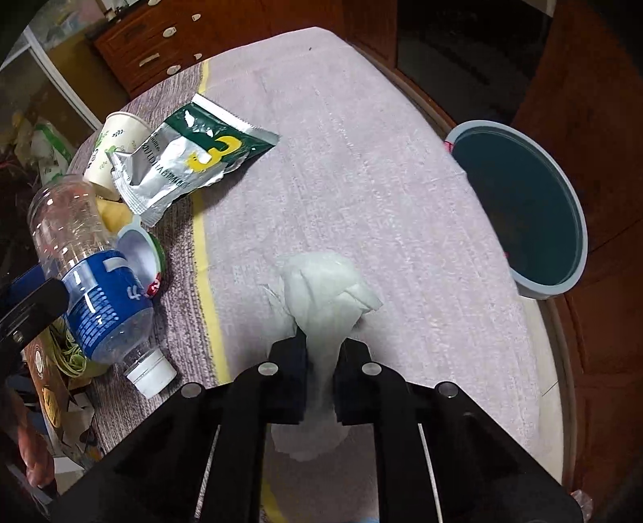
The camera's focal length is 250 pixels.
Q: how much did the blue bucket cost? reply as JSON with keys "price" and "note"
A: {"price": null, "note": "can't tell the price from the photo"}
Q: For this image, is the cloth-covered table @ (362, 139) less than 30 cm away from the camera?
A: Yes.
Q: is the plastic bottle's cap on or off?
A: on
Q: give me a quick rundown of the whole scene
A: A black two-fingered gripper is holding a crumpled white tissue or thin plastic over a surface covered with a pale cloth that has a yellow stripe. On the left are a clear plastic bottle with a blue label, a green and silver packet and a paper cup. A blue bucket sits on the right, with brown wooden furniture around the edges.
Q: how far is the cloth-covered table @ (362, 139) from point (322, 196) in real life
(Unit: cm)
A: 6.2 cm.
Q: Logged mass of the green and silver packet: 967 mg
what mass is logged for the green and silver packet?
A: 967 mg
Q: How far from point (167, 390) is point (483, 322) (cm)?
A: 21.1 cm.
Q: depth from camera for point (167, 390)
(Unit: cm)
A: 13.2 cm.
